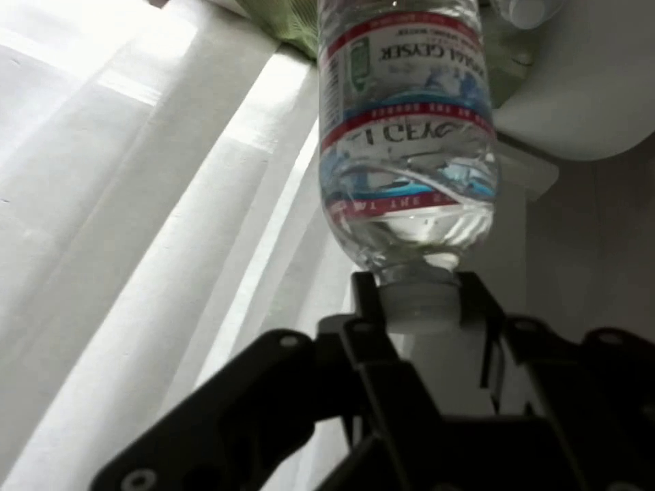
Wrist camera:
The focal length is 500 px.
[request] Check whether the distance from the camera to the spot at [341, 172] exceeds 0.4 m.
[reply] no
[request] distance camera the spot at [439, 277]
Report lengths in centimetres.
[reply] Somewhere near 15.8 cm.
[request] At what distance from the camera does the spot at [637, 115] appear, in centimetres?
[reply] Estimated at 61.4 cm.
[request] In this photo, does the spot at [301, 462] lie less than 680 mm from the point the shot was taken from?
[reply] yes
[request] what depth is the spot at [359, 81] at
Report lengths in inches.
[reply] It's roughly 6.4 in from the lens.
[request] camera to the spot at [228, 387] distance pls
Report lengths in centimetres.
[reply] Roughly 10.2 cm from the viewpoint.
